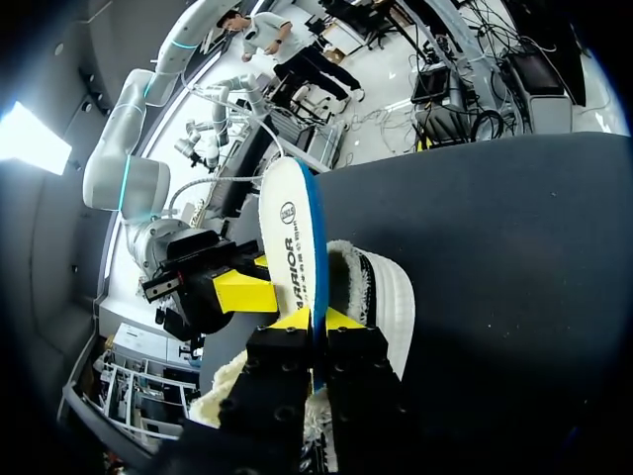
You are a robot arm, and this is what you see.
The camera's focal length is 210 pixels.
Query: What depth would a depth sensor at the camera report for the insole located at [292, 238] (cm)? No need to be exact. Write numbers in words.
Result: Eleven centimetres
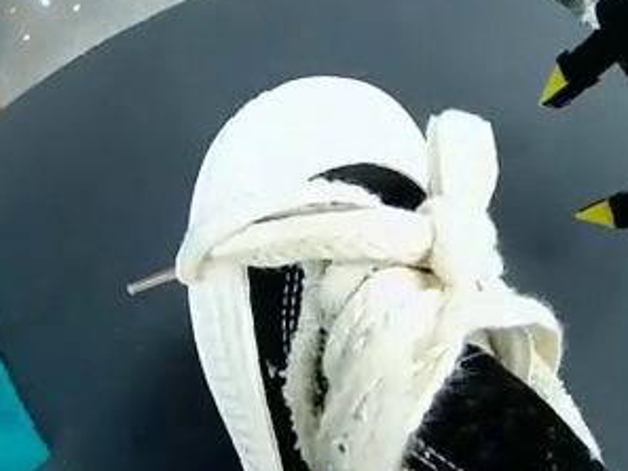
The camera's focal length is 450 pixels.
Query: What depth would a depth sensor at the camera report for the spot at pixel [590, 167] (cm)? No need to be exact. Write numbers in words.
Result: Forty-one centimetres
